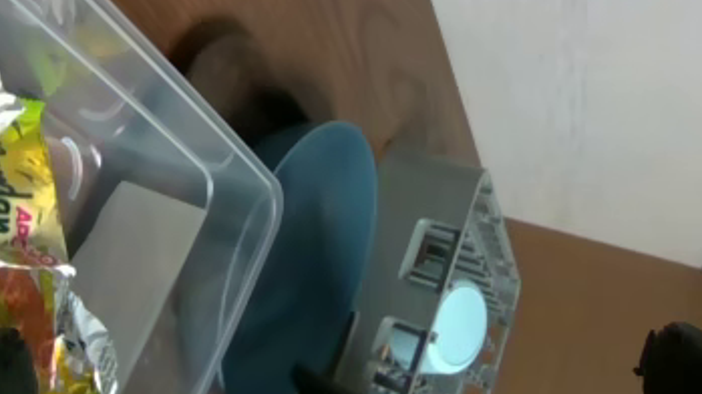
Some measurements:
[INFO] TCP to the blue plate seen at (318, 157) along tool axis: 34.8 centimetres.
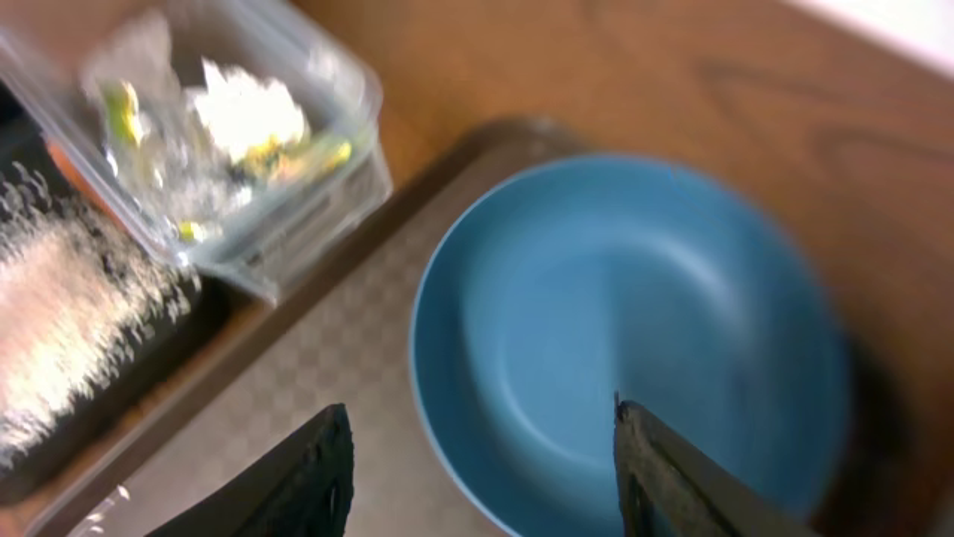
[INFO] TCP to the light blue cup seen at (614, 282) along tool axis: 18.5 centimetres.
